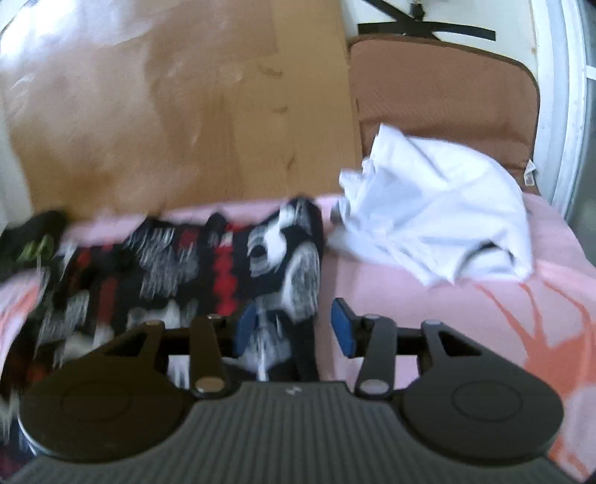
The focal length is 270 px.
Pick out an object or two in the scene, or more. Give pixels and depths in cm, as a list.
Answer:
- brown chair seat (440,89): 33.2 cm
- crumpled white garment (440,216): 26.1 cm

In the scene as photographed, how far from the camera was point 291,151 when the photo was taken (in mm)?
426

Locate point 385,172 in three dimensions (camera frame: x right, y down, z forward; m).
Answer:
(0.119, -0.085, 0.329)

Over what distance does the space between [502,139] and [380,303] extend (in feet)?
1.250

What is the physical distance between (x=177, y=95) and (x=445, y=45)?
0.436 metres

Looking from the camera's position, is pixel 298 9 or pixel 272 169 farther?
pixel 272 169

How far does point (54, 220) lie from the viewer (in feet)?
1.434

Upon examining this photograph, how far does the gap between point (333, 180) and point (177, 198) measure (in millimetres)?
290

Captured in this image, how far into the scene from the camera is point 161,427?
0.040m

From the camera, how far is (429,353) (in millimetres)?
68

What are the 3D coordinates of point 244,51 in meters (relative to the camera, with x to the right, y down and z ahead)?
(-0.069, -0.282, 0.344)

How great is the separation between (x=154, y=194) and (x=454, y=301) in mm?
524

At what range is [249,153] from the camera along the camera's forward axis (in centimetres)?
43.7

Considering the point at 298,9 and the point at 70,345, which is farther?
the point at 298,9

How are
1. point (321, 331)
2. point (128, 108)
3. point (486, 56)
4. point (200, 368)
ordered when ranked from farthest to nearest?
point (128, 108)
point (486, 56)
point (321, 331)
point (200, 368)

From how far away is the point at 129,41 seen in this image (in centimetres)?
32.6

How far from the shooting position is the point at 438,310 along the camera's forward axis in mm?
215

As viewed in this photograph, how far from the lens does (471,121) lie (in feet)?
1.138
